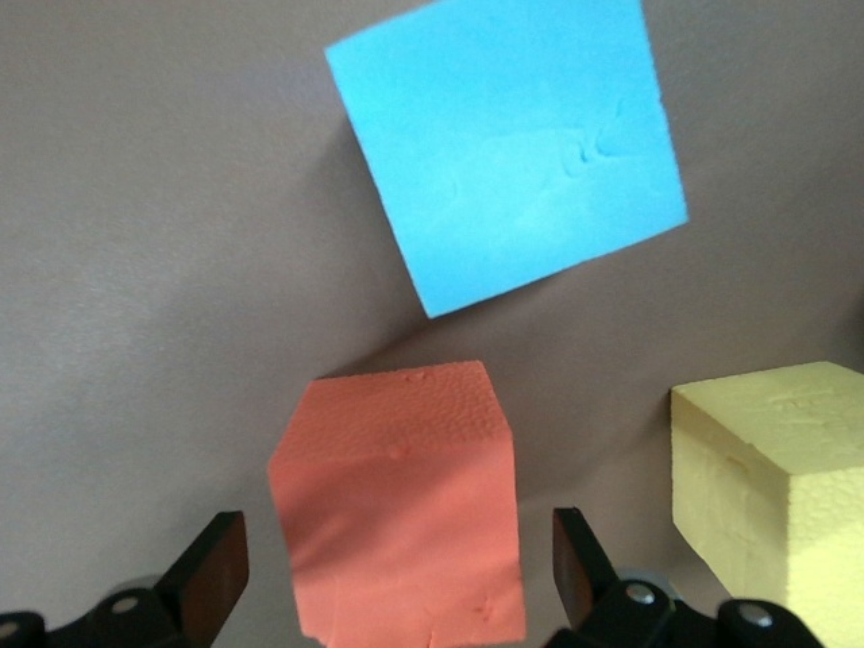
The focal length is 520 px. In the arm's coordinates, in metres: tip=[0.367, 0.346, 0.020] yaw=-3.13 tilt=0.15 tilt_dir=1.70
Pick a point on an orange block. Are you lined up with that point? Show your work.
Orange block: pixel (394, 485)
Going straight down, the gripper lands at: (400, 516)
Offset right in the image ≈ 0.001 m
Offset up in the image ≈ 0.033 m
Image right, in the arm's axes = (cos(yaw), sin(yaw)) = (cos(-3.13), sin(-3.13)) = (-1.000, -0.012)
Image up, in the arm's axes = (-sin(yaw), cos(yaw)) = (0.012, -1.000)
Move = offset right × image right + offset up × image up = 0.001 × (-1.000, -0.012) + 0.033 × (0.012, -1.000) = (-0.001, -0.033) m
Target = tip + move = (0.367, 0.346) + (-0.001, -0.033) = (0.366, 0.313) m
Length of the move = √((-0.001)² + (-0.033)²) = 0.033 m
Lined up (within 0.02 m)? 0.033 ≥ 0.02, so no
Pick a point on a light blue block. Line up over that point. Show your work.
Light blue block: pixel (508, 118)
Going straight down, the gripper lands at: (400, 516)
Offset right in the image ≈ 0.026 m
Offset up in the image ≈ 0.113 m
Image right, in the arm's axes = (cos(yaw), sin(yaw)) = (cos(-3.13), sin(-3.13)) = (-1.000, -0.012)
Image up, in the arm's axes = (-sin(yaw), cos(yaw)) = (0.012, -1.000)
Move = offset right × image right + offset up × image up = 0.026 × (-1.000, -0.012) + 0.113 × (0.012, -1.000) = (-0.025, -0.113) m
Target = tip + move = (0.367, 0.346) + (-0.025, -0.113) = (0.342, 0.233) m
Length of the move = √((-0.025)² + (-0.113)²) = 0.116 m
Already lined up (within 0.02 m)? 0.116 ≥ 0.02, so no
